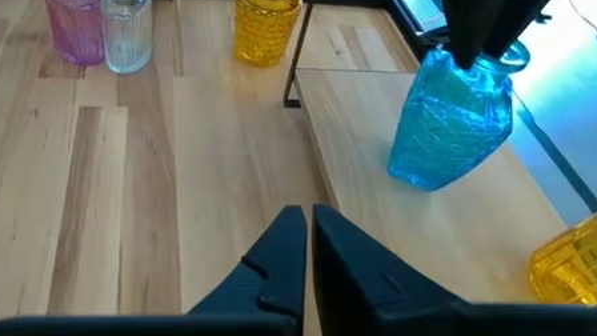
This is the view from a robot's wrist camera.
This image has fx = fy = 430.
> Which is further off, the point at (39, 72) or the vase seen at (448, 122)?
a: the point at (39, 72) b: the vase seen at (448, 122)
a
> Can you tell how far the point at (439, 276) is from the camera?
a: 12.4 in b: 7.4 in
a
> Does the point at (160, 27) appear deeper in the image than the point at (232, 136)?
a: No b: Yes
b
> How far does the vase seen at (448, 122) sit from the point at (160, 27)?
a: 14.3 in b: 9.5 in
a
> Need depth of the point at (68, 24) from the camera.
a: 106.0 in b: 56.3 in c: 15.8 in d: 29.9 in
c
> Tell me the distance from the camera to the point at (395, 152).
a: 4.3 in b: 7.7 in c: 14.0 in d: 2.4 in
c
